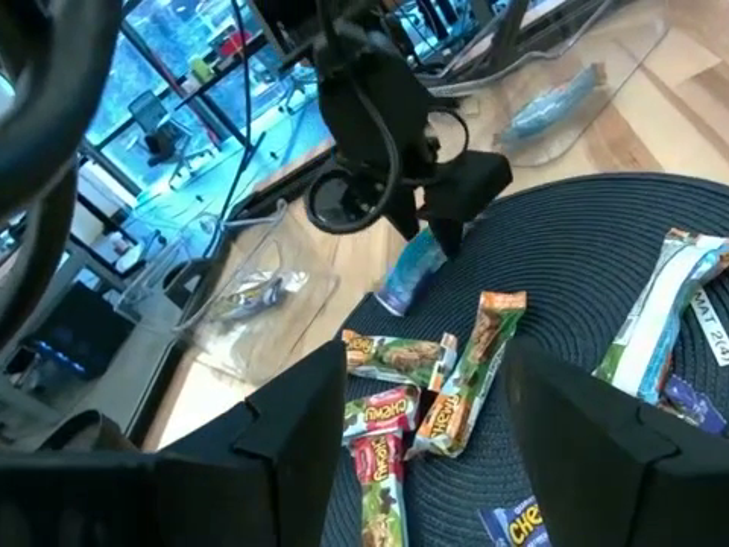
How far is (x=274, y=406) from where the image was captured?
73 mm

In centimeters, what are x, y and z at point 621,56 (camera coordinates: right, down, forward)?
(27.4, -23.0, 51.1)

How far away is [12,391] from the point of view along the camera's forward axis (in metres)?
2.836

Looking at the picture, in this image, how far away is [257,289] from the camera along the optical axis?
492 mm

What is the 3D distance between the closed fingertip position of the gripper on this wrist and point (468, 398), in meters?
0.217

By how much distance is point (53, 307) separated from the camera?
294.6 cm

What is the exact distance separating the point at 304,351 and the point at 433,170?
0.731 feet

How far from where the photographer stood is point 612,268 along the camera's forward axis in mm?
334

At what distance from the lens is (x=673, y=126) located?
0.395m

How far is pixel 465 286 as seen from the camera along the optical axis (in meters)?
0.412

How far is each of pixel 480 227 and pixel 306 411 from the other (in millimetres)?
407

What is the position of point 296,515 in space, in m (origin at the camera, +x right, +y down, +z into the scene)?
(-0.009, 0.034, 0.069)

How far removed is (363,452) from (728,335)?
227 millimetres

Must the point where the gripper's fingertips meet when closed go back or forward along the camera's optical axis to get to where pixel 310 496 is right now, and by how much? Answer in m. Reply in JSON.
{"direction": "back", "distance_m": 0.033}

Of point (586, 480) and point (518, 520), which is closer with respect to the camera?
point (586, 480)

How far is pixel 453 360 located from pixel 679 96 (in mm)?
312

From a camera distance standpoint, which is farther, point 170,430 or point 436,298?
point 170,430

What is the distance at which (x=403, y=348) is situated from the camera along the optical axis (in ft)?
1.232

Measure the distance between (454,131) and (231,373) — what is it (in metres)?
0.402

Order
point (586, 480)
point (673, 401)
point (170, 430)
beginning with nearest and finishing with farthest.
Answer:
point (586, 480), point (673, 401), point (170, 430)

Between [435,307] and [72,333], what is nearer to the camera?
[435,307]

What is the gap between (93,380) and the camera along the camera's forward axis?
3.049 meters

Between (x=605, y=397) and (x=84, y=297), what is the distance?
11.543 ft

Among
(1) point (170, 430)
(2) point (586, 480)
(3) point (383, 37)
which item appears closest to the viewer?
(2) point (586, 480)

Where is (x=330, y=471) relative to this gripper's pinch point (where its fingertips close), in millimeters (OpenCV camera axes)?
(-21, 16, -19)

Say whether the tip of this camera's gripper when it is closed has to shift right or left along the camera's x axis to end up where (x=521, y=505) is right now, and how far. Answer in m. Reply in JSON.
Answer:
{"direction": "right", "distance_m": 0.069}

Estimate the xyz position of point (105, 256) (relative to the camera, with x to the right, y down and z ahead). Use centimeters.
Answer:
(-197.0, -13.3, 380.6)
